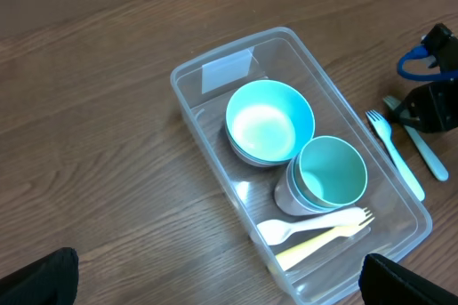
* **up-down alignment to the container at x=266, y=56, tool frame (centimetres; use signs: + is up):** 2.3
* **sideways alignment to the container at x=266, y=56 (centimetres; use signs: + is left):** -6.7
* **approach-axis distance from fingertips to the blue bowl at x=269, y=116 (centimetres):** 35.1
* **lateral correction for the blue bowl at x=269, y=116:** right
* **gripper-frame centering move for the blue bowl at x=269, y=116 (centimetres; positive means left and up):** -7.4, -6.1
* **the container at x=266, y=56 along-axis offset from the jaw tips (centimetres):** 37.9
